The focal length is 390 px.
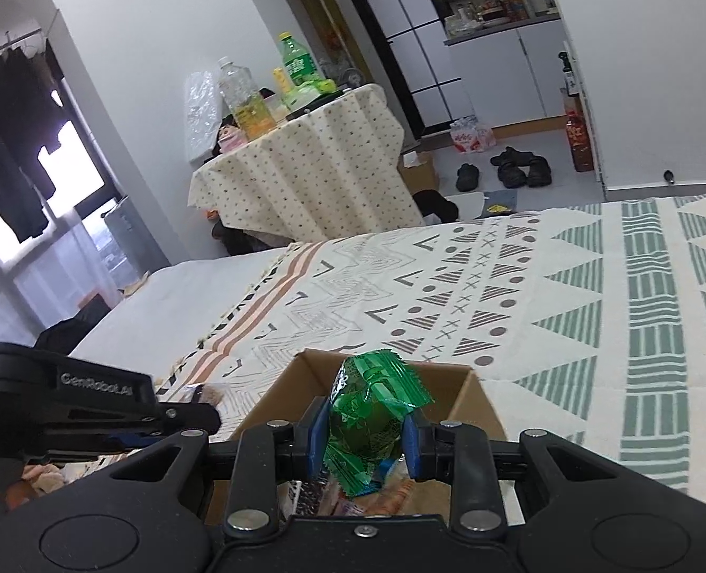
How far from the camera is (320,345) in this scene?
0.50 m

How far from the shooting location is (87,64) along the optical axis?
47.32 inches

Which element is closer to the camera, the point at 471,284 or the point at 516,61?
the point at 471,284

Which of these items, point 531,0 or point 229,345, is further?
point 531,0

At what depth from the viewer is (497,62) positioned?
213.3cm

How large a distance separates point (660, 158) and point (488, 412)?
144.1cm

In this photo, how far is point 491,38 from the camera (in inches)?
80.37

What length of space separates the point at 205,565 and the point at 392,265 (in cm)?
57.6

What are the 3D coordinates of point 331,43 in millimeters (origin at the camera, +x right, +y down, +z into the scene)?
(-199, -2059, 2879)

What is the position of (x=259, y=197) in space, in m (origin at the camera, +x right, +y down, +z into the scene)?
(-0.230, -0.220, 0.941)

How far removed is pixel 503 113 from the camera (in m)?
2.36

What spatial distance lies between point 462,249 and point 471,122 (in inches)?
82.87

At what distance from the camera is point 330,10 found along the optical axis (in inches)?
107.27

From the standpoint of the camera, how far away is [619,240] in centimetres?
39.8

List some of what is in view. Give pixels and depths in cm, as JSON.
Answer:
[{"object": "green snack packet", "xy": [371, 407], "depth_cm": 12.5}, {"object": "cloth-covered table", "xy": [302, 175], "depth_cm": 87.6}]

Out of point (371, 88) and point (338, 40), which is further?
point (338, 40)

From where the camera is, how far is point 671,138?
98.3 centimetres

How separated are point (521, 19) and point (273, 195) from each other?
2.42 metres
